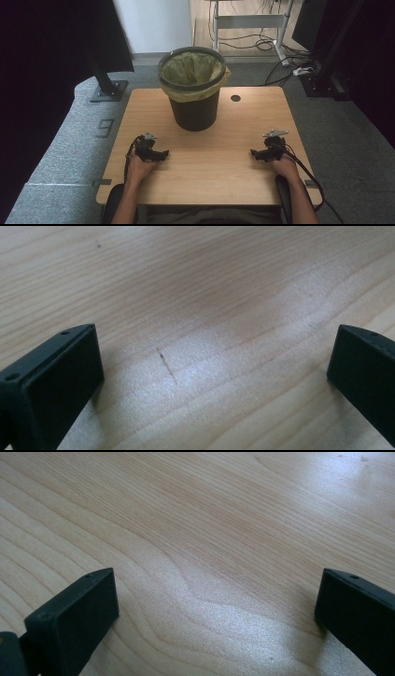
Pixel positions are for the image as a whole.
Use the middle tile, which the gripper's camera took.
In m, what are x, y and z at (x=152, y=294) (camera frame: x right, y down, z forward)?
(-0.021, -0.021, 0.111)

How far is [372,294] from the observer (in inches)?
4.42

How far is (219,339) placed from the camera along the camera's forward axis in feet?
0.34

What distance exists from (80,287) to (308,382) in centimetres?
11.2

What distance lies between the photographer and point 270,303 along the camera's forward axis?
0.11m

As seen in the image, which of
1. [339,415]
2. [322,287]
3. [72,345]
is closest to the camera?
[72,345]

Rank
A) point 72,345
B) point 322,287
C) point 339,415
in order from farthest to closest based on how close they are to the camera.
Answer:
point 322,287 > point 339,415 > point 72,345

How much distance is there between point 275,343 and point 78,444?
88 mm

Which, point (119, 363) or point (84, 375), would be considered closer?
point (84, 375)

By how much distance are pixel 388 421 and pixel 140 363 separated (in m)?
0.09

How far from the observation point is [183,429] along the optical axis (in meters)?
0.09

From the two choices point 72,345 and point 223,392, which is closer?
point 72,345

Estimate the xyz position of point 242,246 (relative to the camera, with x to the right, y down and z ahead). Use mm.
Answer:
(24, -49, 123)

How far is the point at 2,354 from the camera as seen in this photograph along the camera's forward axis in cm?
9.8

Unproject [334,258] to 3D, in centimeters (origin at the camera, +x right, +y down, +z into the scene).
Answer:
(7.3, -4.2, 12.1)

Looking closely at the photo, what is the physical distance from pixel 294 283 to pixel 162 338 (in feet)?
0.23

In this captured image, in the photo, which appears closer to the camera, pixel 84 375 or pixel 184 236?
pixel 84 375

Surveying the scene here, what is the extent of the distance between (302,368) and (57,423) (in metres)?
0.09

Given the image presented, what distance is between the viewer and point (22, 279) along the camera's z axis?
0.11m

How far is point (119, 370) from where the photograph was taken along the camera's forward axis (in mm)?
96

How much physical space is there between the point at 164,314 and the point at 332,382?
0.256 feet

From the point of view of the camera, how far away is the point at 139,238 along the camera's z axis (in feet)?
0.41

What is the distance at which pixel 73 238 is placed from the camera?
0.12 m
